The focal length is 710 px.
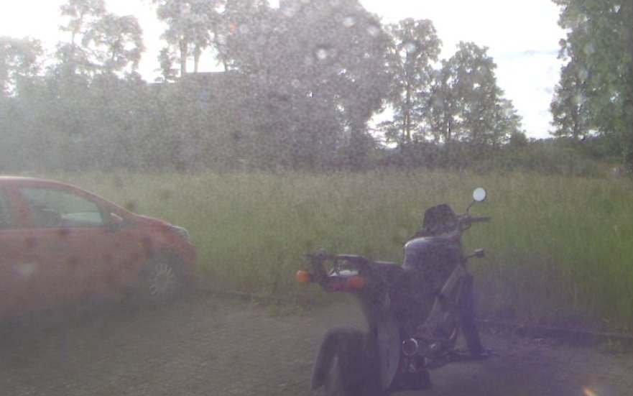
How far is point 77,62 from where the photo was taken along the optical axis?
254 ft

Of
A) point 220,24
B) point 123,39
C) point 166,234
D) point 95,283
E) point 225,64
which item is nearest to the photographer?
point 95,283

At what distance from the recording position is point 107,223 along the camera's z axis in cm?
751

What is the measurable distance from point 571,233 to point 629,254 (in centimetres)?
58

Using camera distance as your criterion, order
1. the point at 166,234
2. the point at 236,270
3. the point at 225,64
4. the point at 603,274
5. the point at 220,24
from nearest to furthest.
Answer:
the point at 603,274 < the point at 166,234 < the point at 236,270 < the point at 220,24 < the point at 225,64

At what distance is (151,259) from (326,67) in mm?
50105

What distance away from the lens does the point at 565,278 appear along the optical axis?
6.50 meters

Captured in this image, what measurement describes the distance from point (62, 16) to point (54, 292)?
76.4 m

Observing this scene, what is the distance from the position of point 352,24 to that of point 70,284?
46.9 meters

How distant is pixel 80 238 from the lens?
709cm

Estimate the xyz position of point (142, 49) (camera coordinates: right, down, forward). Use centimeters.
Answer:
(-1842, -1533, 7680)

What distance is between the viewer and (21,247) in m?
6.63

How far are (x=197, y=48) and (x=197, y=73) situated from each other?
194 inches

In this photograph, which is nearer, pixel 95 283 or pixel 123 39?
pixel 95 283

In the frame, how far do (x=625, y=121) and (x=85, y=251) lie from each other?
20644 millimetres

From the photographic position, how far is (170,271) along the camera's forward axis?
26.2 ft

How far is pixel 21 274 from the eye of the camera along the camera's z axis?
6614 mm

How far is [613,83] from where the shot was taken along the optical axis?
27000 millimetres

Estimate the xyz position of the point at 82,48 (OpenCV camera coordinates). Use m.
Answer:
(-25.26, -15.69, 78.75)

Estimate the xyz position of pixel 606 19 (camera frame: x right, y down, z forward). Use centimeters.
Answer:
(1079, -640, 2510)

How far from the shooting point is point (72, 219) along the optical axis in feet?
24.9

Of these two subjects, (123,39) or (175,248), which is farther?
(123,39)

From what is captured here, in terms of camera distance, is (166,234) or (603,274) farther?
(166,234)
